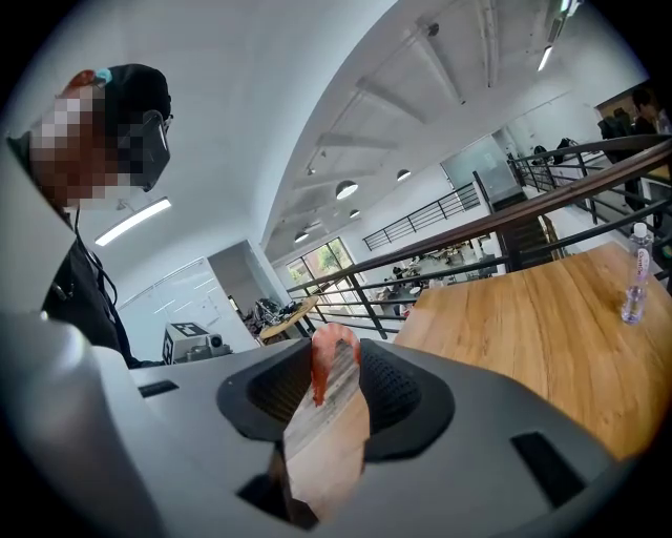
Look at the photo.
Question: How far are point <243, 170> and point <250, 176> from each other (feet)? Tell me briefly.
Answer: My estimate is 0.9 ft.

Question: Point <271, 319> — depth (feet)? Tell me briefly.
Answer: Roughly 6.1 ft from the viewpoint.

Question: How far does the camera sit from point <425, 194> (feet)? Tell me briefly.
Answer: It's 16.8 ft away.

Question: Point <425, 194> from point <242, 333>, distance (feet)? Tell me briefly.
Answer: The distance is about 22.2 ft.

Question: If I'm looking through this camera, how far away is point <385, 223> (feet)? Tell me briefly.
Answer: Maybe 22.3 ft.

